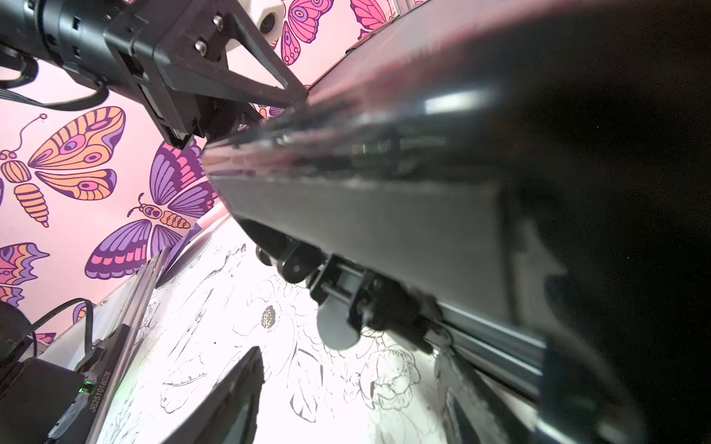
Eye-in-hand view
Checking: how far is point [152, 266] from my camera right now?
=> Roughly 502 millimeters from the viewpoint.
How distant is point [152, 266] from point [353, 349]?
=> They're about 531 millimeters apart.
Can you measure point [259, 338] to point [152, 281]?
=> My estimate is 365 millimeters.
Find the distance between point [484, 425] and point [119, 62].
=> Roughly 221 millimeters.
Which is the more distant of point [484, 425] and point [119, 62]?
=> Point [119, 62] is deeper.
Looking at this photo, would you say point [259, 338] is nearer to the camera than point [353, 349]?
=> No
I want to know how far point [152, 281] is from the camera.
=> Depth: 439 millimeters.
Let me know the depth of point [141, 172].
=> Roughly 483 millimeters.
